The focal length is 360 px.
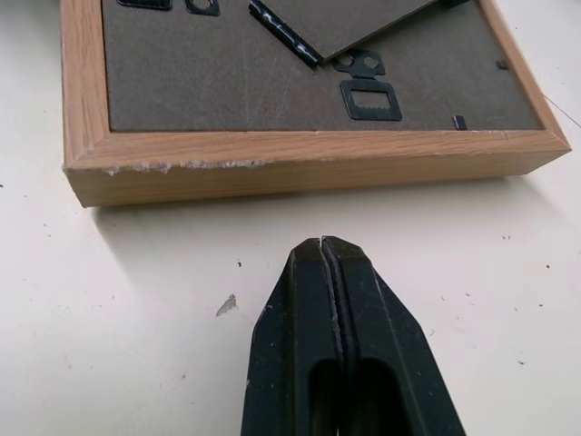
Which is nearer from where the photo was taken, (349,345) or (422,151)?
(349,345)

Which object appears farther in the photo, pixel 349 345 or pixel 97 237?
pixel 97 237

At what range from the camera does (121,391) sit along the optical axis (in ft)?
0.315

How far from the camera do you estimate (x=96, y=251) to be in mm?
109

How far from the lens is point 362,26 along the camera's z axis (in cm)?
14.8

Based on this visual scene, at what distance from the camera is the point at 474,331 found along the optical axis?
128 mm

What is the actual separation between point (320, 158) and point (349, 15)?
0.073 m

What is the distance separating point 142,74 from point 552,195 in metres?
0.195

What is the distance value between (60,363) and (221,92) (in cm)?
9.2

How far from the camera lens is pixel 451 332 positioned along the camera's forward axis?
125 mm

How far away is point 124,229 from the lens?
0.114 meters

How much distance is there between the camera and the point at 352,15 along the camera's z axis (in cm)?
14.8

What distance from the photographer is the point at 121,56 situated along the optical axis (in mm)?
108

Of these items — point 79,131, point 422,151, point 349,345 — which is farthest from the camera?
point 422,151

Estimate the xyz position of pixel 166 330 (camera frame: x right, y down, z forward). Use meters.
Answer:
(-0.035, 0.033, 0.105)

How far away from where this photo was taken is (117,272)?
108 mm

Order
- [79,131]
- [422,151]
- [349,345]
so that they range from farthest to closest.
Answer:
[422,151] > [79,131] > [349,345]

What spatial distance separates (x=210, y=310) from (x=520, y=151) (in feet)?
0.468

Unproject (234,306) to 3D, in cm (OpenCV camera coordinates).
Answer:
(-1.6, 2.8, 11.2)

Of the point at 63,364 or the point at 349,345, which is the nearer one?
the point at 349,345

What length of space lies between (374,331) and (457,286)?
0.294ft

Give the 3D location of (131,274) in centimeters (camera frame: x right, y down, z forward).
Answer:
(-4.8, 1.7, 10.9)
